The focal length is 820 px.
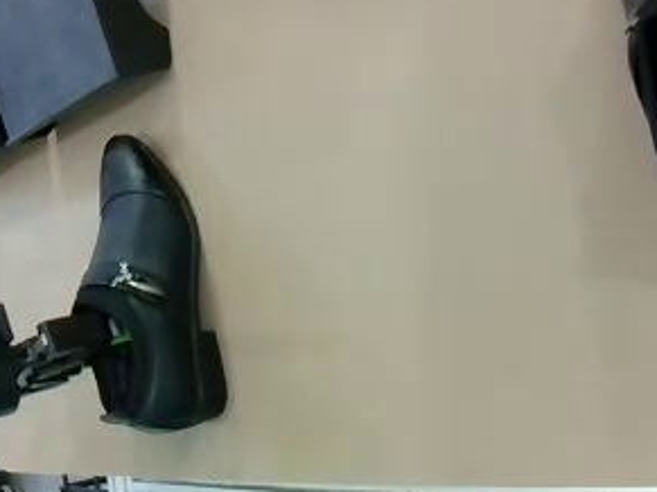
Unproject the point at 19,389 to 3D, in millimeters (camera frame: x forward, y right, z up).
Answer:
(610, -244, -110)

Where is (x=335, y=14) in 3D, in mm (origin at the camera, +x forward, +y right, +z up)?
(591, 6, 171)

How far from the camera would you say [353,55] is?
0.581 metres

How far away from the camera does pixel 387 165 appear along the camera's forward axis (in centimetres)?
56.2

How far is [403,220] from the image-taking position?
555mm

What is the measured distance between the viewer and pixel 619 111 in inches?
17.61

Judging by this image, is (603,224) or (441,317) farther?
(441,317)

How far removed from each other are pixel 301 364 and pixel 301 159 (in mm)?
156

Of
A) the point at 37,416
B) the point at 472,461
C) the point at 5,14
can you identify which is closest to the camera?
the point at 472,461

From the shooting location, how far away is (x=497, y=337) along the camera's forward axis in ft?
1.660

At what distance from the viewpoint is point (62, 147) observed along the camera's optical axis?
2.812ft

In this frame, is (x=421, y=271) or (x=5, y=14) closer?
(x=421, y=271)

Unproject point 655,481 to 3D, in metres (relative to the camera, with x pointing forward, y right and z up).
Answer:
(0.431, 0.189, -0.130)

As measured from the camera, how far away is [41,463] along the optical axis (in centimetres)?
91.6

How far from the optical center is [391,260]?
0.561 meters

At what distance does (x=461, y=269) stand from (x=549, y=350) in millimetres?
80

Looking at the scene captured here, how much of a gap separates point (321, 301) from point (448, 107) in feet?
0.574

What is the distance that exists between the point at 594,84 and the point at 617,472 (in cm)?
22.6

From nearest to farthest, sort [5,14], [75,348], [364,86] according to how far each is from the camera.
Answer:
[364,86] < [75,348] < [5,14]

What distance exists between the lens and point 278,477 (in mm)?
641

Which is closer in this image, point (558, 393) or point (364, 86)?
point (558, 393)

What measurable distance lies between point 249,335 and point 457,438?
0.682 feet

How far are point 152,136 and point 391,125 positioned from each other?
27.6 cm
